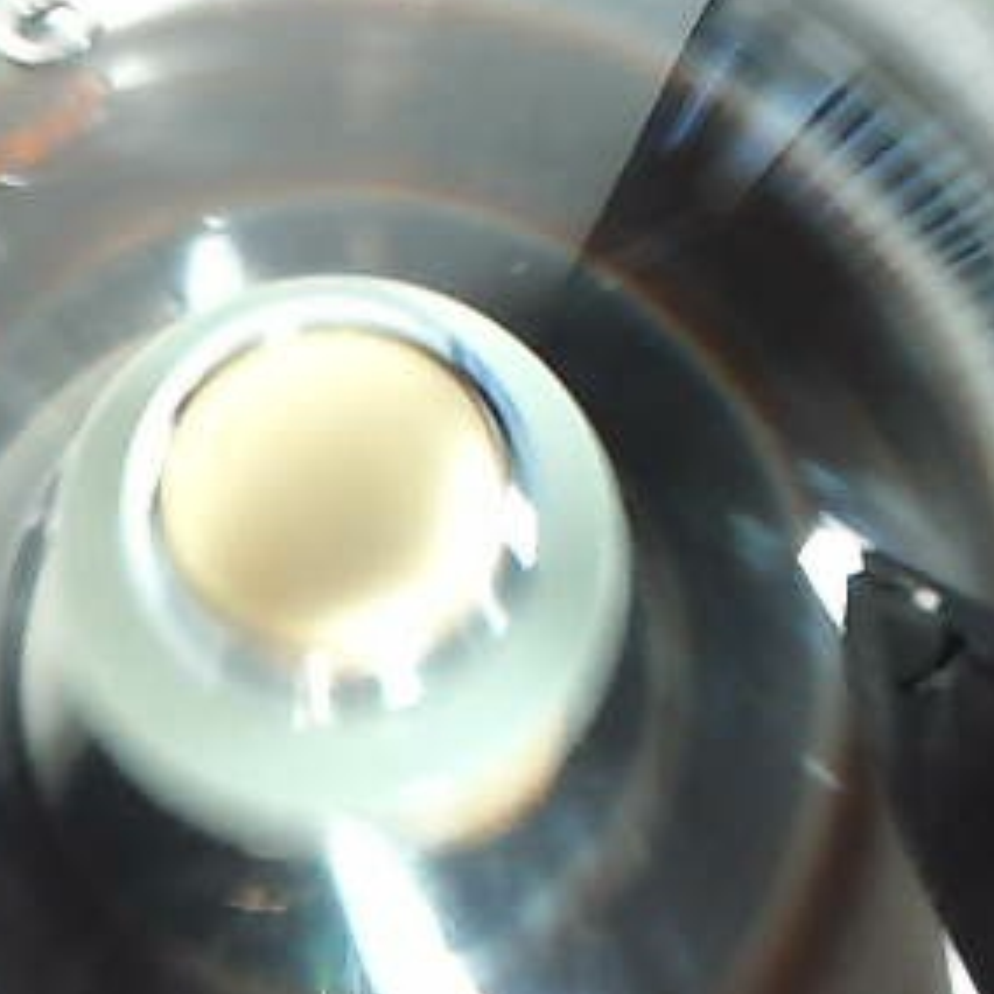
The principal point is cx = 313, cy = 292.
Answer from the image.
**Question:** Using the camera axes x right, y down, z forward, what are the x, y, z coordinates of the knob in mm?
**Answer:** (1, 30, 174)

